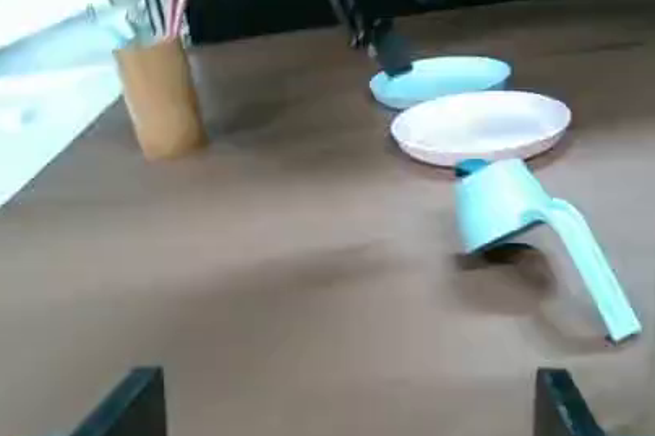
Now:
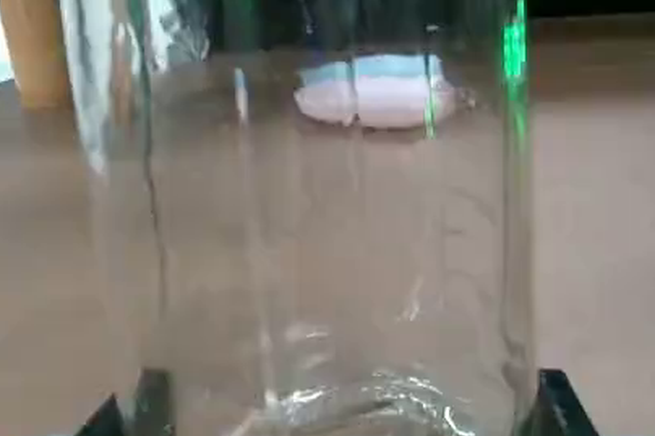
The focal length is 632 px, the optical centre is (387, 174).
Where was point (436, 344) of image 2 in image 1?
[627, 396]
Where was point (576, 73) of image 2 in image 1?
[621, 87]
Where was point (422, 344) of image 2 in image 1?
[619, 398]
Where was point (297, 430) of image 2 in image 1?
out of view
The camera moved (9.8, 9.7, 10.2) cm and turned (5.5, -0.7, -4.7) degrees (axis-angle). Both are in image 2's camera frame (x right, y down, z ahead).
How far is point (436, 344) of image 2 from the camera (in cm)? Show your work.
In image 1: (627, 396)
Lens distortion: small
Without the rotation = (627, 396) rotated by (-5.5, 0.7, 4.7) degrees = (624, 488)
Shift in x = 624 - 436 = 188 px
Pixels from centre = 624 - 387 = 237 px
Depth = (focal length * move right - pixels from centre * move ahead) / shift = (632 * 9.8 - 237 * 10.2) / 188 = (6193.6 - 2417.4) / 188 = 3776.2 / 188 = 20.1 cm
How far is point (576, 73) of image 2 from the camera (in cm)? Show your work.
In image 1: (621, 87)
Lens distortion: small
Without the rotation = (621, 87) rotated by (-5.5, 0.7, 4.7) degrees = (632, 168)
Shift in y = 168 - 73 = 95 px
Pixels from centre = 168 - 174 = -6 px
Depth = (focal length * move down - pixels from centre * move ahead) / shift = (632 * 9.7 - (-6) * 10.2) / 95 = (6130.4 - (-61.2)) / 95 = 6191.6 / 95 = 65.2 cm
